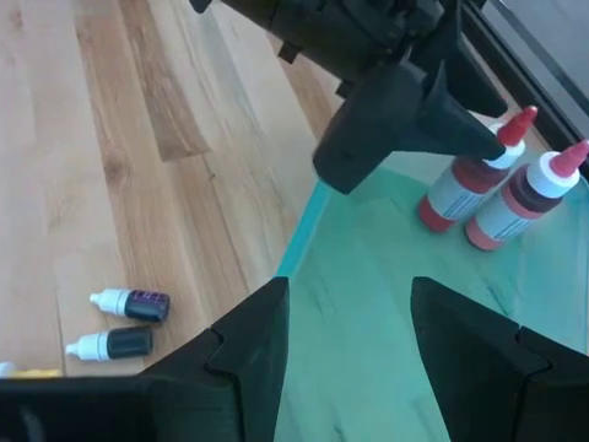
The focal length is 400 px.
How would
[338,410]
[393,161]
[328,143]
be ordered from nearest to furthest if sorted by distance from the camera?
[328,143], [338,410], [393,161]

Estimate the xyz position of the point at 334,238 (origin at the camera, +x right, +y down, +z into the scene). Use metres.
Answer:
(0.031, 0.014, 0.310)

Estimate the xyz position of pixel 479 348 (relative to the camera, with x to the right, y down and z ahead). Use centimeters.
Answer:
(3.3, 2.3, 6.9)

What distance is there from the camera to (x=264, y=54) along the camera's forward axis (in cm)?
39.8

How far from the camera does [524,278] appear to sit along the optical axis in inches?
12.24

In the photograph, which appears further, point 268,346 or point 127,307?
point 127,307

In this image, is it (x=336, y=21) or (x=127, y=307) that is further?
(x=127, y=307)

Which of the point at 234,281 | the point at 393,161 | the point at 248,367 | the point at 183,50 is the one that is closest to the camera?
the point at 248,367

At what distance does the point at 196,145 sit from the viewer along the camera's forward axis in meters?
0.338

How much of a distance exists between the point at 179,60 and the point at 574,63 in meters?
2.153

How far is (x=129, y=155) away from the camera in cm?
32.6

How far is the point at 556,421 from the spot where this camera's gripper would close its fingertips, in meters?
0.062

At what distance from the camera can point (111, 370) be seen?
9.93 inches

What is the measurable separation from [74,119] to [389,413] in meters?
0.332

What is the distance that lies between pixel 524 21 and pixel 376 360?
7.536 ft

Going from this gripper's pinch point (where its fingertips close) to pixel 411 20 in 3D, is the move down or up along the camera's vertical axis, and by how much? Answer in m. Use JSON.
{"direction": "up", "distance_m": 0.133}

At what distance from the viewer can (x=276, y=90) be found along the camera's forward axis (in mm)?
376

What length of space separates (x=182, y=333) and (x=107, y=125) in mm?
187

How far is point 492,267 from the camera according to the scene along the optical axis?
0.313m

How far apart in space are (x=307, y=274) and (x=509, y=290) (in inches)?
6.36

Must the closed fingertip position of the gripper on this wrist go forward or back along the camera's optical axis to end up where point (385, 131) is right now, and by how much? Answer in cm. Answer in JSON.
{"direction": "forward", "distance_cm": 6.8}

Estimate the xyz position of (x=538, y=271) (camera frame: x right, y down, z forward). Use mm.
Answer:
(199, 42, 315)

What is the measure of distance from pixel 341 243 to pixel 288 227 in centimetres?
4.3

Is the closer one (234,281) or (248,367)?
(248,367)

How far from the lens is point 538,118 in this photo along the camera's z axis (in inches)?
15.36

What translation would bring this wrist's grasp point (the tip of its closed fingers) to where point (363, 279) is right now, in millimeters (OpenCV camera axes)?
(37, 25, 189)

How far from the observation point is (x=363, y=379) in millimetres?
264
